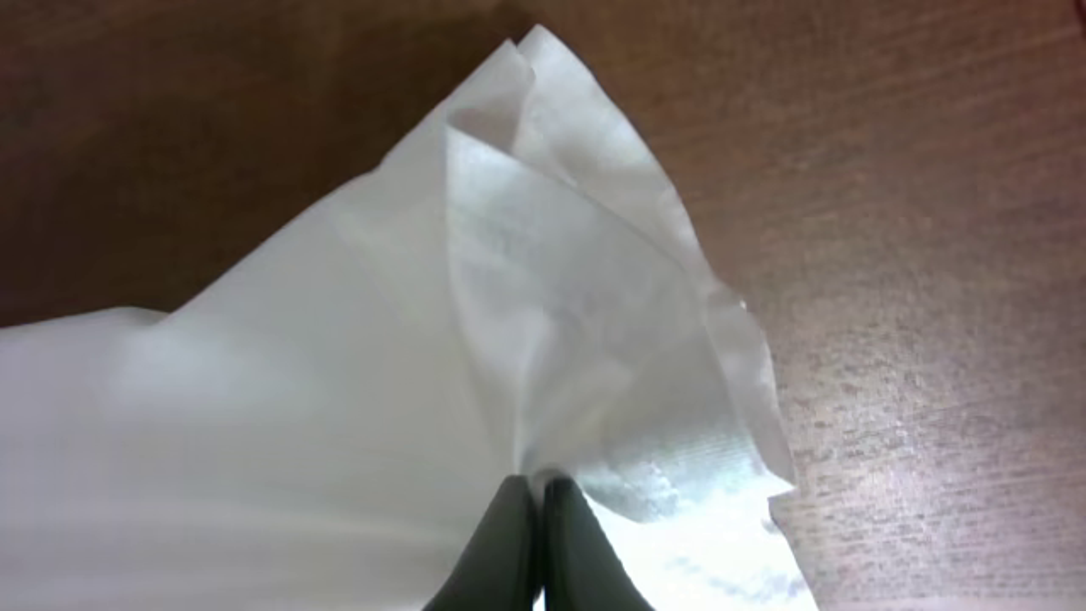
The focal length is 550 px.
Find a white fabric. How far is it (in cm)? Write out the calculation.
Location: (348, 375)
Endpoints: (59, 320), (750, 318)
Span in the image = √((750 − 59)² + (320 − 318)²) = 691 px
True span ≈ 23.0 cm
Distance = focal length × true span / span in the image = 550 × 23.0 / 691 = 18.3 cm
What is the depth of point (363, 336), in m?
0.181
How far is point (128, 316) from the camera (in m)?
0.184
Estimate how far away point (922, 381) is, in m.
0.170
